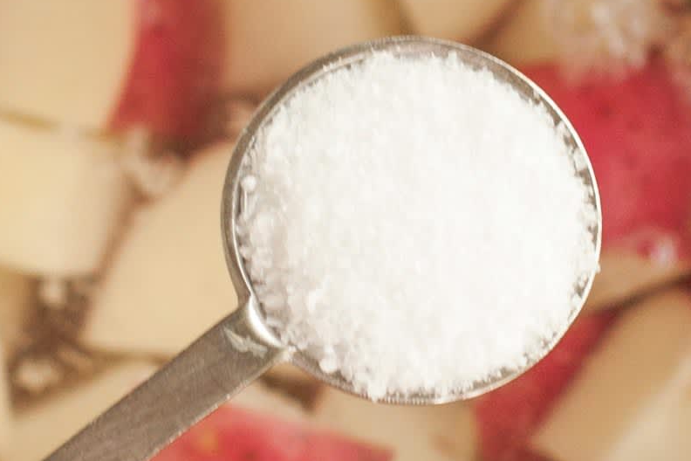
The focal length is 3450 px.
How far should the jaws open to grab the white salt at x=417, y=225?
Something like 32mm.

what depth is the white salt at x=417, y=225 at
Roughly 311mm.

